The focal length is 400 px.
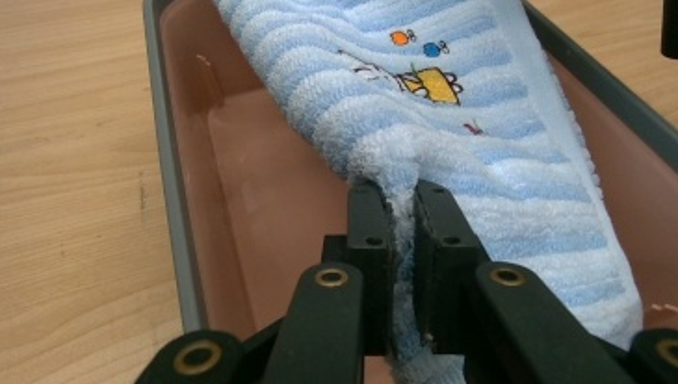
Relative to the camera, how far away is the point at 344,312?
62 mm

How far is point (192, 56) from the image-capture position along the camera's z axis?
0.831 ft

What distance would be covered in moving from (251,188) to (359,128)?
0.147 meters

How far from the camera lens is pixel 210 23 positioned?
9.89 inches

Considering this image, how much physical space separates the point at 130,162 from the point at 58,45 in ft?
0.511

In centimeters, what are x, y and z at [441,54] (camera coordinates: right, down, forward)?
(4.6, -6.1, 17.8)

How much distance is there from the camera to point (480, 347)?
0.231ft

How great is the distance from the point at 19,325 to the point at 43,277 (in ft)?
0.082

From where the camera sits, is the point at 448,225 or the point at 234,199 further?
the point at 234,199

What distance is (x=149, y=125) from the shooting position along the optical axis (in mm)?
282

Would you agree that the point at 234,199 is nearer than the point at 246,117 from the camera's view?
Yes

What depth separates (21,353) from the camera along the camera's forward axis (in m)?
0.194

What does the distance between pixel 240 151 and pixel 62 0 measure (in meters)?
0.264

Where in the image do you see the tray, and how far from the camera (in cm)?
(171, 182), 14.1 cm

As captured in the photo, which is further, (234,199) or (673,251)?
(234,199)

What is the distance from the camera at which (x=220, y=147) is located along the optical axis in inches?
10.41

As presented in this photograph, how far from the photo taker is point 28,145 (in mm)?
270

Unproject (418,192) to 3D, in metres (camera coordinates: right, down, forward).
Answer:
(0.021, 0.000, 0.103)
